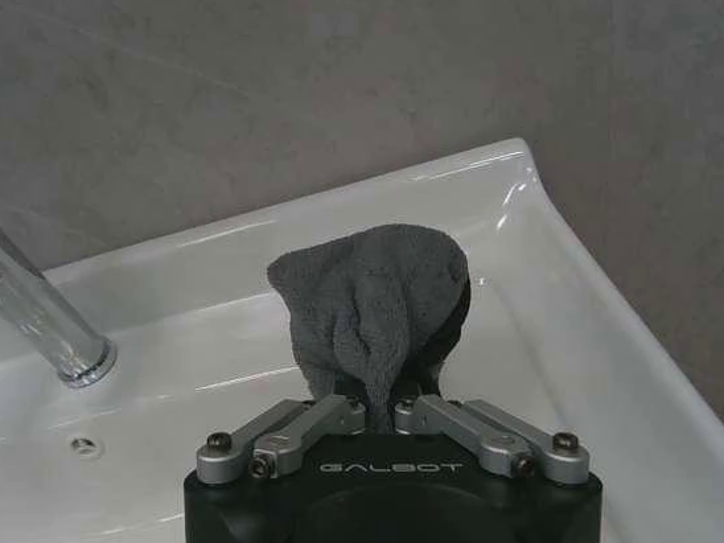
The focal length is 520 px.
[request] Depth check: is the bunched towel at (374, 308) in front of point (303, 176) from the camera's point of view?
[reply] Yep
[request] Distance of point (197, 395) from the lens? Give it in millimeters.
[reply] 388 mm
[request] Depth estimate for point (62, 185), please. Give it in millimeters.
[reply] 403 mm
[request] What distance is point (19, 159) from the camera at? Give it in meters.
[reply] 0.386 m
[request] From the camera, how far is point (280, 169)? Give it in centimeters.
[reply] 41.7 cm
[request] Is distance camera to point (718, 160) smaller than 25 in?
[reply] Yep
